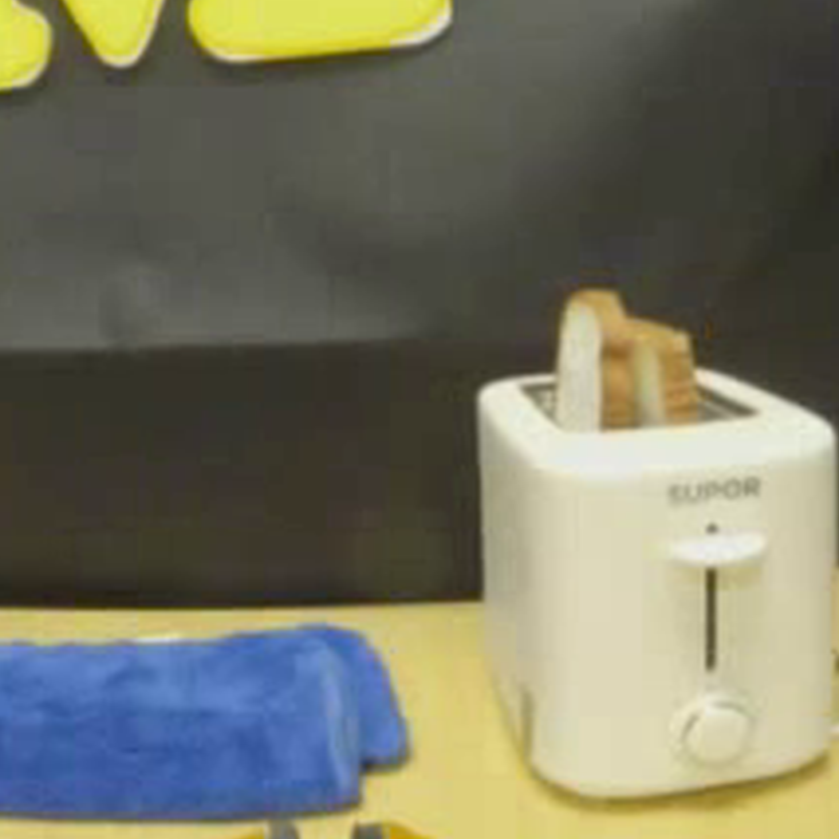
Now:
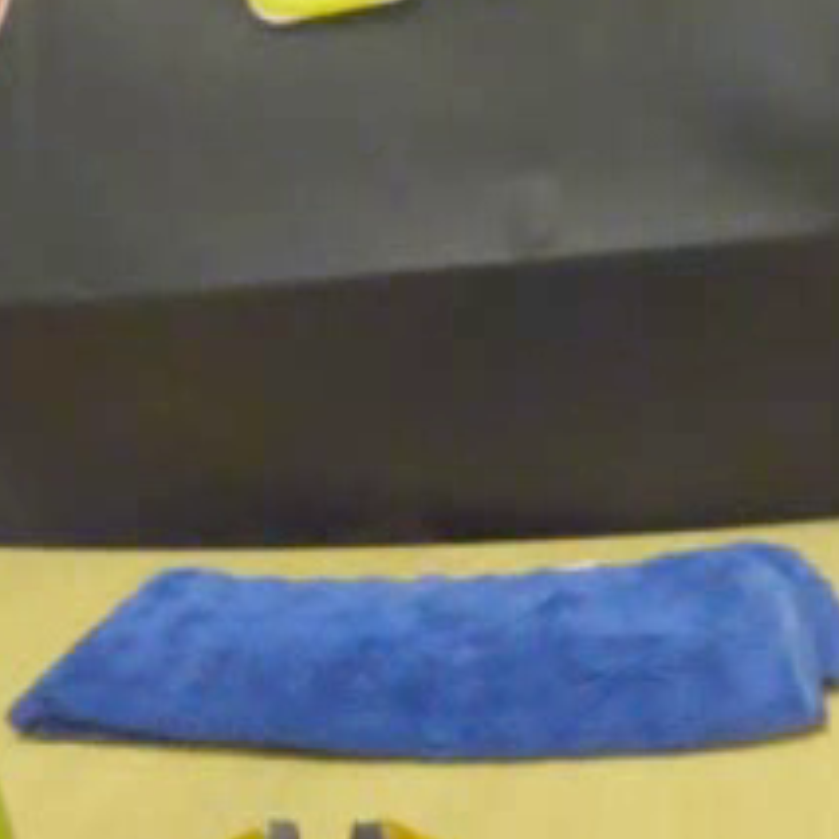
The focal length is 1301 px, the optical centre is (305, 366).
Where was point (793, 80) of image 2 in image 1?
[383, 188]
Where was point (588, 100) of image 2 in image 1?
[192, 196]
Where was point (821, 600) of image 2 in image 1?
[372, 685]
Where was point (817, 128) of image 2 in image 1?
[404, 238]
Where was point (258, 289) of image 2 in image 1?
out of view
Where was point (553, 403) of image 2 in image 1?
[137, 481]
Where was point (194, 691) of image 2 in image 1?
out of view
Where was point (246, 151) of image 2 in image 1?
out of view
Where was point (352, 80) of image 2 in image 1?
out of view
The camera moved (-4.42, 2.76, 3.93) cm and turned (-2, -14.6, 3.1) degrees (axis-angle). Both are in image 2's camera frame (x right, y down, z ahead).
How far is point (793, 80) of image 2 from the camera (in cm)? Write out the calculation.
In image 1: (383, 188)
Lens distortion: too large to triangulate
Depth by eye ≈ 65.5 cm
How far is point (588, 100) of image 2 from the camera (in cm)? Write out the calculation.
In image 1: (192, 196)
Lens distortion: too large to triangulate
Depth by eye ≈ 71.4 cm
